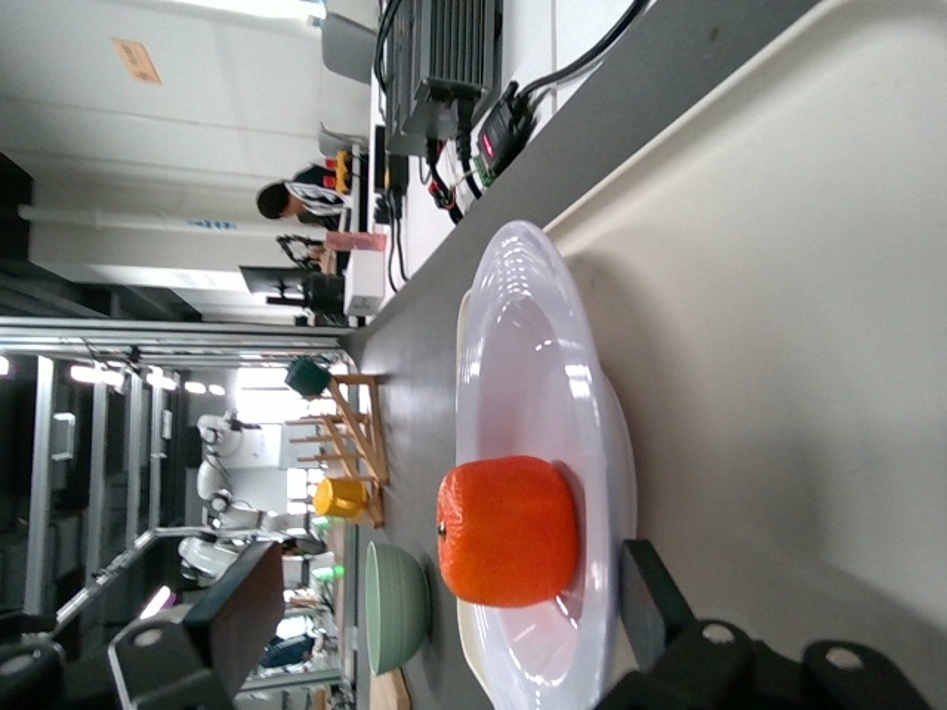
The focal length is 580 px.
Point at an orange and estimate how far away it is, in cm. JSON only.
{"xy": [508, 525], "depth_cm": 23.5}
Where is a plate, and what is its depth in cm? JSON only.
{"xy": [534, 391], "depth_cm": 30.9}
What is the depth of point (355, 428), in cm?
104.2
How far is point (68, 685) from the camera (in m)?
0.101
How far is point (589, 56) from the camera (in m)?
0.284
